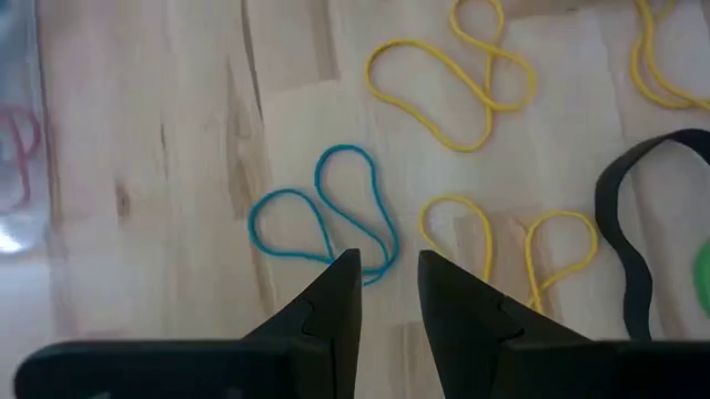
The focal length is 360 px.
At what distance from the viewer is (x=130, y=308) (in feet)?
0.62

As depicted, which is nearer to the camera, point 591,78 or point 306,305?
point 306,305

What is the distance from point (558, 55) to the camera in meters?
0.17

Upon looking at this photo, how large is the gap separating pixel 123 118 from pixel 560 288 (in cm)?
24.2

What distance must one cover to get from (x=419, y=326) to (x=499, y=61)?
137mm

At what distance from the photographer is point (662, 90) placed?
170mm

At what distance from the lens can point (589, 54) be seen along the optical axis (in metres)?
0.17

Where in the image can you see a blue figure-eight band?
(317,217)

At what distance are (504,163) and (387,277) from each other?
80mm

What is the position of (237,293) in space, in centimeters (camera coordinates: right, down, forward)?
(-6.2, 4.7, 18.5)

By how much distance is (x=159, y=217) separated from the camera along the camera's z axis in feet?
0.62

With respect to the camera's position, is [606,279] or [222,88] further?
[222,88]

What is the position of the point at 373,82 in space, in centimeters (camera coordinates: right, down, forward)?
(0.8, -6.1, 18.3)

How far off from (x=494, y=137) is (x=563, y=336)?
13.4cm

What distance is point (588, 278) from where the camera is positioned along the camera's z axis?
17.0 cm

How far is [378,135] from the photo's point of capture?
0.18m

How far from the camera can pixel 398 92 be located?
0.595 feet
